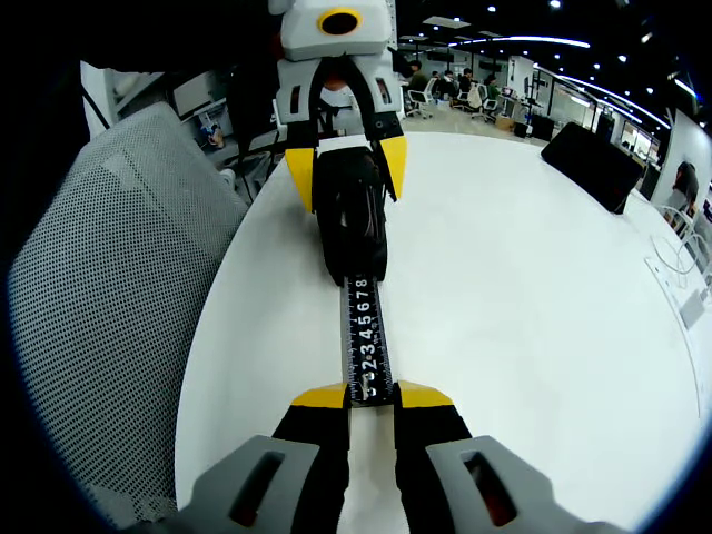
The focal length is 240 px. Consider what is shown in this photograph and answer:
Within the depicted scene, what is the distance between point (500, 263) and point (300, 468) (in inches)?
7.78

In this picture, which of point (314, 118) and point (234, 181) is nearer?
point (314, 118)

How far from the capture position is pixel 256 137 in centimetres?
85.1

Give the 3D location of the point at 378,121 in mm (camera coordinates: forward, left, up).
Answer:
(145, -10, 109)

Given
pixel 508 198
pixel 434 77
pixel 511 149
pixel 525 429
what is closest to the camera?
pixel 525 429

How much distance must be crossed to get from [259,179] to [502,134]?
373.7 centimetres

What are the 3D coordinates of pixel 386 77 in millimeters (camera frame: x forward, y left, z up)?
(133, -16, 149)

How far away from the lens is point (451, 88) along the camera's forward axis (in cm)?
336.5

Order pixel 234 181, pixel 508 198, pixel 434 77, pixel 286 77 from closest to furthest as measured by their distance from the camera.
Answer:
pixel 286 77 < pixel 508 198 < pixel 234 181 < pixel 434 77

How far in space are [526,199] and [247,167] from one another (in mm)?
1398

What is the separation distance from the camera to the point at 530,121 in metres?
2.926

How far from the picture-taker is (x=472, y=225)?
0.704 feet

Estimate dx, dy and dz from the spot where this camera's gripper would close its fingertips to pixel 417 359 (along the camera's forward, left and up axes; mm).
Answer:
(7, -27, 10)

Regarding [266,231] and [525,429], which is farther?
[266,231]

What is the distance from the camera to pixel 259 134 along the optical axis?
87.5cm

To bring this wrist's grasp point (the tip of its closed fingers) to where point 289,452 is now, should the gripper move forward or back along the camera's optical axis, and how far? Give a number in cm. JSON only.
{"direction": "back", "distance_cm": 7.6}

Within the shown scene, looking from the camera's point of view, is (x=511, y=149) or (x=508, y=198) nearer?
(x=508, y=198)

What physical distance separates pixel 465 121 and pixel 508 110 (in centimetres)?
111.8

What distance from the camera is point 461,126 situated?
9.896 ft

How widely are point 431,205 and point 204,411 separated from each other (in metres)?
0.277

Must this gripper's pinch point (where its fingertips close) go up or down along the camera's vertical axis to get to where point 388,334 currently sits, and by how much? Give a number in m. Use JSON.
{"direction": "up", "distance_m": 0.023}

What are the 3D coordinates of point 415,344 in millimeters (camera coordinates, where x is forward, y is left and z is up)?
(140, -31, -44)

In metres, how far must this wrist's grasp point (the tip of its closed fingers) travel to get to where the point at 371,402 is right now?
0.016

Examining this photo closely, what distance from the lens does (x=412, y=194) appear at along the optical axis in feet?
0.852

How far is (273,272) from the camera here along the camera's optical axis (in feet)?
0.633

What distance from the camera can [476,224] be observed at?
0.216m

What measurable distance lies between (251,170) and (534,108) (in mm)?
4856
